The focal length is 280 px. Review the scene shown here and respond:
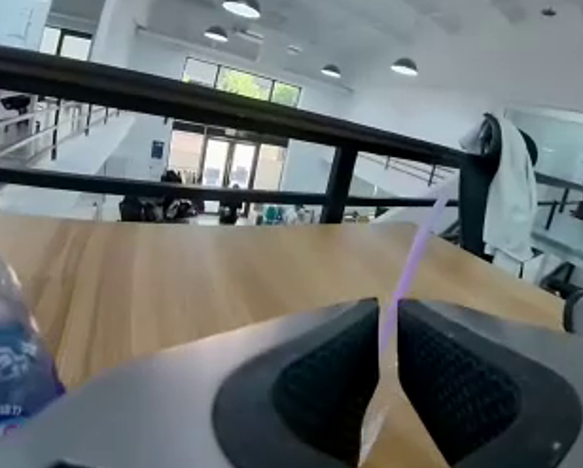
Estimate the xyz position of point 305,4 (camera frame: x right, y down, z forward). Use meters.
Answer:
(-0.021, -4.440, 4.614)

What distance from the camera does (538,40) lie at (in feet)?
9.376

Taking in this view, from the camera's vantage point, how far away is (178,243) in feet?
1.719

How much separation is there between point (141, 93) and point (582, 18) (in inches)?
217.60

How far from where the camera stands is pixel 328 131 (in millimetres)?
720

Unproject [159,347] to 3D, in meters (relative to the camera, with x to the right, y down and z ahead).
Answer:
(-0.146, 0.125, 0.324)

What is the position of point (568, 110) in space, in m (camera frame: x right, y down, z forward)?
(4.365, -1.833, 2.850)

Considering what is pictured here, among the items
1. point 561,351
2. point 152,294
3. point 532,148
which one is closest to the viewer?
point 561,351

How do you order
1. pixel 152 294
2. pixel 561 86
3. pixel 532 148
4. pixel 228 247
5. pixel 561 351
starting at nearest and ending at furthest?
pixel 561 351 < pixel 152 294 < pixel 228 247 < pixel 532 148 < pixel 561 86

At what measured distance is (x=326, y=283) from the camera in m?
0.487

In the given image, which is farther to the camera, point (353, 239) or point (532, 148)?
point (532, 148)

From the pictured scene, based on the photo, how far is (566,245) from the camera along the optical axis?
887 millimetres

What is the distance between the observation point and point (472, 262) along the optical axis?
2.063 feet

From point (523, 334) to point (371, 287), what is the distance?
0.442 metres

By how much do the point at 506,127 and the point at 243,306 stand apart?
2.948 feet

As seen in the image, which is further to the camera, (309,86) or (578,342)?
(309,86)

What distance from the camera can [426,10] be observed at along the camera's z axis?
3.716 meters

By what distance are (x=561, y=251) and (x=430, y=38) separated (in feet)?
19.069

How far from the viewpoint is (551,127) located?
3.326 meters

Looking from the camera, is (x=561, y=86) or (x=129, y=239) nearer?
(x=129, y=239)

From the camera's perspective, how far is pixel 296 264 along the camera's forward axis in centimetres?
53.2

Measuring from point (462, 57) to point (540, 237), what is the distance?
5088mm

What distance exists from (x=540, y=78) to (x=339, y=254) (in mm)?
5302
